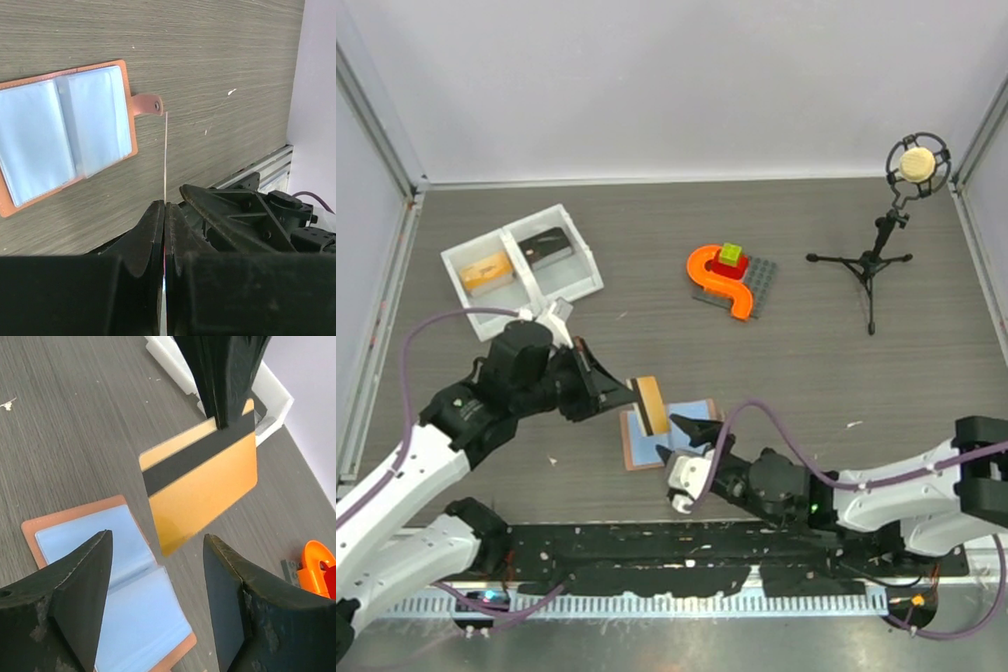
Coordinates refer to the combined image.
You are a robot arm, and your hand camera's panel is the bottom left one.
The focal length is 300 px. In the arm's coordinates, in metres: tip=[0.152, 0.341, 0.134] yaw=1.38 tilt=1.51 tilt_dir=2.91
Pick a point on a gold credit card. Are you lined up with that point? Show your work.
Gold credit card: pixel (201, 486)
Where the gripper would land if lowered vertically: (154, 539)
Error right in the image: about 0.010 m
Error up in the image: about 0.021 m
Image right, in the arm's axes = (cos(yaw), sin(yaw)) = (cos(1.38), sin(1.38)) = (0.190, 0.982)
Image up, in the arm's axes = (-sin(yaw), cos(yaw)) = (-0.982, 0.190)
Move = error right * image right + error up * image up = 0.010 * (0.190, 0.982) + 0.021 * (-0.982, 0.190) = (-0.019, 0.014) m
Target = tip + move = (0.152, 0.341) + (-0.019, 0.014) = (0.133, 0.355) m
Length of the move = sqrt((-0.019)^2 + 0.014^2) = 0.024 m
Lined up (within 0.02 m)? 0.024 >= 0.02, so no
